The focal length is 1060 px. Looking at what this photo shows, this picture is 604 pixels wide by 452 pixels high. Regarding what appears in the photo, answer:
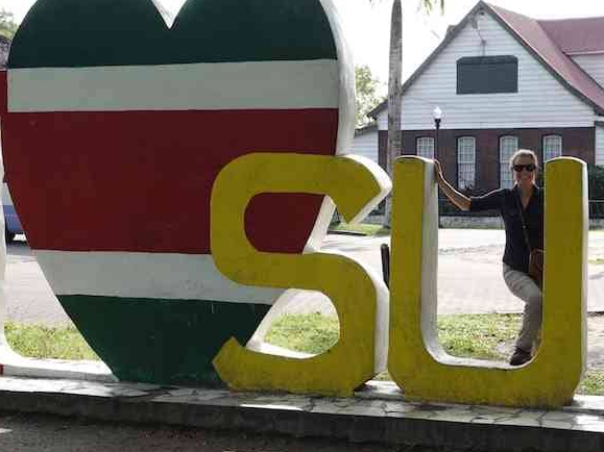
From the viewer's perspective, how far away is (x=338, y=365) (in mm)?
6477

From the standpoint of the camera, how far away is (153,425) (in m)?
6.48

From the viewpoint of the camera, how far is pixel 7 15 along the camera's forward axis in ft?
240

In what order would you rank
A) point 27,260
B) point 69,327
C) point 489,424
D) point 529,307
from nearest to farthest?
point 489,424, point 529,307, point 69,327, point 27,260

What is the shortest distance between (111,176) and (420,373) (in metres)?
2.44

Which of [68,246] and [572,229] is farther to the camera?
[68,246]

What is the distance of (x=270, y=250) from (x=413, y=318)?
1.02 metres

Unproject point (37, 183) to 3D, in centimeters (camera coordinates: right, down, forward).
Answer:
(-182, -29, 725)

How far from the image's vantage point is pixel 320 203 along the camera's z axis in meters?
6.57

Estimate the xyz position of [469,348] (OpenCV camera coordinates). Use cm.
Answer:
(145, 106, 919)

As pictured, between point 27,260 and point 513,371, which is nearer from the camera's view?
point 513,371

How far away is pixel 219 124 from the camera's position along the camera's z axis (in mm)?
6789

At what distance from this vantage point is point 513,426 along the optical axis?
575cm

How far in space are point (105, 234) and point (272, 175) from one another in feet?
4.27

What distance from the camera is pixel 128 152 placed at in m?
7.02

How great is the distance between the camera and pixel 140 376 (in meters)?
7.04

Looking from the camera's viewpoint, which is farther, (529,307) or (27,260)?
(27,260)

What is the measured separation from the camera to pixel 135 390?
6.81 metres

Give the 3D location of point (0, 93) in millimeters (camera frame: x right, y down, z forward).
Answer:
(-2100, -926, 7356)

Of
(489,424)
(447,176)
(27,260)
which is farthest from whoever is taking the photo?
(447,176)

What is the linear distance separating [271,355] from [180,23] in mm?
2226

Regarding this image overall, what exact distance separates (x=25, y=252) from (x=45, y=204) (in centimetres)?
1387

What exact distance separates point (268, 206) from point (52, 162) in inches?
62.5
